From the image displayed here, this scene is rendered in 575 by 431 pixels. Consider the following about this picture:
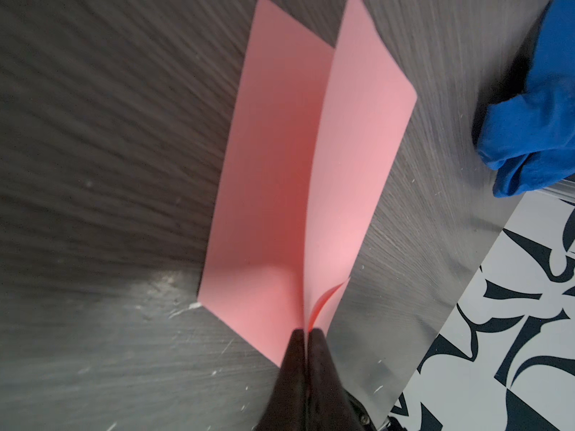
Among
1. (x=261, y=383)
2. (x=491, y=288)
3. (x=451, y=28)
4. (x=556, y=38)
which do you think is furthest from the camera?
(x=491, y=288)

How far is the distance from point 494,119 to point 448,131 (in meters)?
0.037

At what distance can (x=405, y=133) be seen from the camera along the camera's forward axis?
13.7 centimetres

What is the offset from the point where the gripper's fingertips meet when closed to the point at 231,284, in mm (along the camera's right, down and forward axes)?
(-30, -20, 12)

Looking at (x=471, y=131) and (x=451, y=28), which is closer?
(x=451, y=28)

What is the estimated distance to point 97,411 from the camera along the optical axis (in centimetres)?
9.6

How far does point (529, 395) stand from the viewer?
20.22 inches

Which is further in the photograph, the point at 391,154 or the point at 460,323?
the point at 460,323

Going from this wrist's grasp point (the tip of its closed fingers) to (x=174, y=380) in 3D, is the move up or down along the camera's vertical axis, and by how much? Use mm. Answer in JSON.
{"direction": "down", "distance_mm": 20}

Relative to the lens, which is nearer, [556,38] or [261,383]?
[261,383]

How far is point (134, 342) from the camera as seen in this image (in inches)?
3.62

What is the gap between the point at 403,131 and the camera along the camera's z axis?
13.5 cm

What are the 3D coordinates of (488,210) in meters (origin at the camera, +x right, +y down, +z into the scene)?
(0.339, -0.008, 0.382)

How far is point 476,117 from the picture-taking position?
19.3 cm

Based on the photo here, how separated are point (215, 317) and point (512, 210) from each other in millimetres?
741

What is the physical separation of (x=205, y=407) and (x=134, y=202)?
11.7cm

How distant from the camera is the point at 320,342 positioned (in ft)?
0.276

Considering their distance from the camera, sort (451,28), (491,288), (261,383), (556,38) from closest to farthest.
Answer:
(451,28) → (261,383) → (556,38) → (491,288)

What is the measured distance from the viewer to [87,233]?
6.9 cm

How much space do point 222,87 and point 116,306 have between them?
73 millimetres

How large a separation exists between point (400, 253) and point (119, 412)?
0.206 meters

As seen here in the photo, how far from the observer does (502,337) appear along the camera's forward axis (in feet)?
1.860

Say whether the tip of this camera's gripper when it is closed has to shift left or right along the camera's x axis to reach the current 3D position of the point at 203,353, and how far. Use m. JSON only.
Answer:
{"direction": "left", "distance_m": 0.044}

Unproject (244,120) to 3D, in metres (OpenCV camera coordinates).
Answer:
(-0.014, -0.029, 0.080)

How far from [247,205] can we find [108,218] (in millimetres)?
42

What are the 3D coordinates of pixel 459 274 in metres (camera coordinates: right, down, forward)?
(0.340, 0.108, 0.454)

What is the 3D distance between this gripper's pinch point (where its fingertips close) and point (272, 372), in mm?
85
